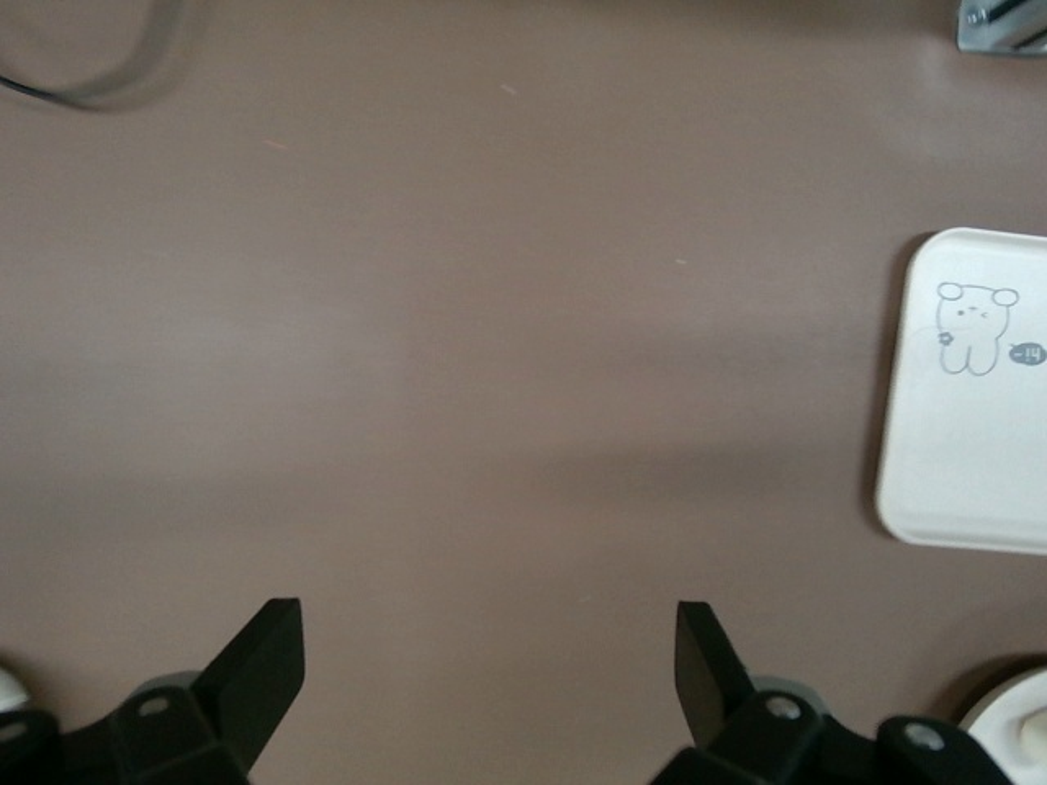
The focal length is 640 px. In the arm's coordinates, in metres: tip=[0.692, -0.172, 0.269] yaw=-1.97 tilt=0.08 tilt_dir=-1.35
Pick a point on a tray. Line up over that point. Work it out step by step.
Tray: at (982, 458)
Going straight down, the gripper lands at: (489, 475)
Offset right in the image ≈ 0.351 m
Offset up in the image ≈ 0.002 m
Image right, in the arm's axes = (cos(yaw), sin(yaw)) = (cos(-1.97), sin(-1.97)) = (-0.389, -0.921)
Image up, in the arm's axes = (-sin(yaw), cos(yaw)) = (0.921, -0.389)
Move = offset right · image right + offset up · image up = 0.351 · (-0.389, -0.921) + 0.002 · (0.921, -0.389) = (-0.135, -0.324) m
Target = tip + move = (0.692, -0.172) + (-0.135, -0.324) = (0.557, -0.496) m
Length of the move = √((-0.135)² + (-0.324)²) = 0.351 m
Lined up to begin with (within 0.02 m)? 0.351 ≥ 0.02, so no
